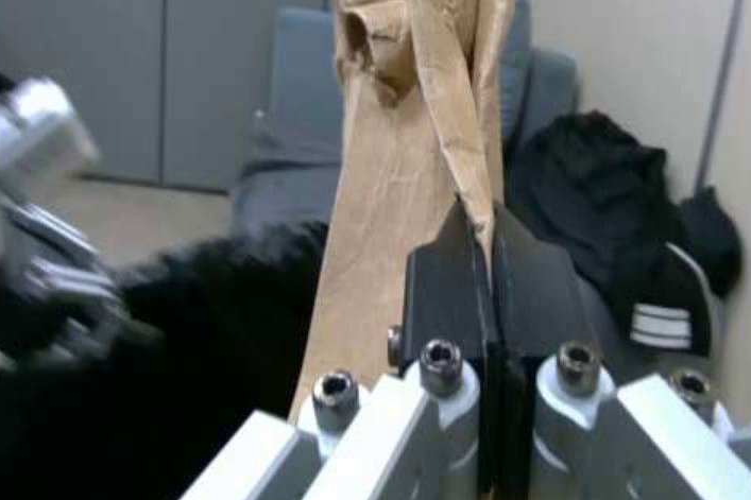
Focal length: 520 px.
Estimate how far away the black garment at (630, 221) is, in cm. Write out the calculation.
Real size ≈ 47.3 cm
Edge pixels: (546, 128), (709, 309)
Apparent size = √((709 − 546)² + (309 − 128)²) = 244 px
Depth = focal length × real size ÷ apparent size = 520 × 47.3 ÷ 244 = 100.8 cm
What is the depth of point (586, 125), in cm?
110.2
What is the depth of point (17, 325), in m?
0.28
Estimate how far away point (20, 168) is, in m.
0.27
